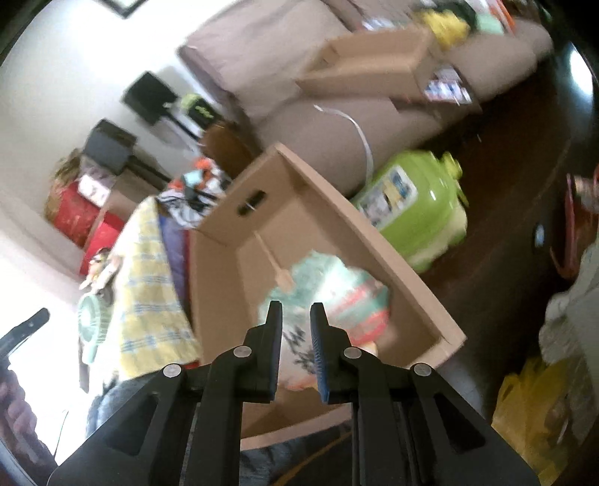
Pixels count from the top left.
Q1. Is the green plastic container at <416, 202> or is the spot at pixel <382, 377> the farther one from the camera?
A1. The green plastic container at <416, 202>

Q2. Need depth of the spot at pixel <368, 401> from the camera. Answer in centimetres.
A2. 5.2 cm

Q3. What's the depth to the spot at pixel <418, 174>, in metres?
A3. 0.390 m

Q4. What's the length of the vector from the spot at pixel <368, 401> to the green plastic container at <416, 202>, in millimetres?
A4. 411 mm

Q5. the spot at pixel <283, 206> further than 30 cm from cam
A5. Yes

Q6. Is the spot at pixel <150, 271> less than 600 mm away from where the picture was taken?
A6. Yes

